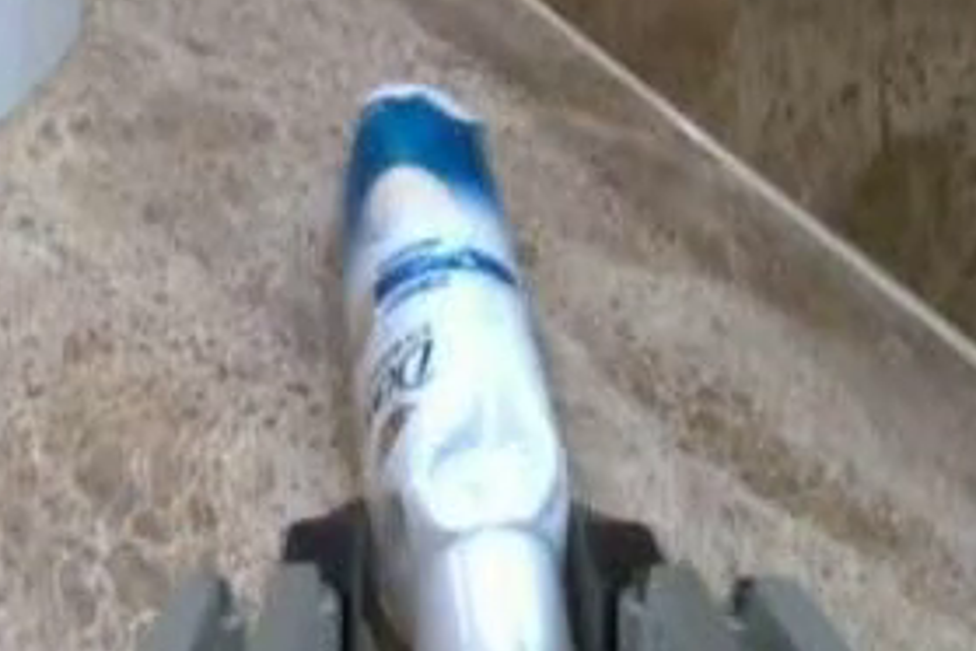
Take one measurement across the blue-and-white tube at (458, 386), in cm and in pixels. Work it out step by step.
Physical size ≈ 3.7 cm
Opposite edges: (355, 398), (546, 377)
Size in pixels = √((546 - 355)² + (398 - 377)²) = 192 px
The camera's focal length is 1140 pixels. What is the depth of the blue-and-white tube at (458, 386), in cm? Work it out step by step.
Depth = focal length × physical size / size in pixels = 1140 × 3.7 / 192 = 22.0 cm
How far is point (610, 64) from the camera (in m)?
0.40
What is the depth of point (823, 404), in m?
0.28
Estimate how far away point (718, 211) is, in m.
0.34
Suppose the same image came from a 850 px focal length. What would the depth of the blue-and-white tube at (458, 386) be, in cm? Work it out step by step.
Depth = focal length × physical size / size in pixels = 850 × 3.7 / 192 = 16.4 cm
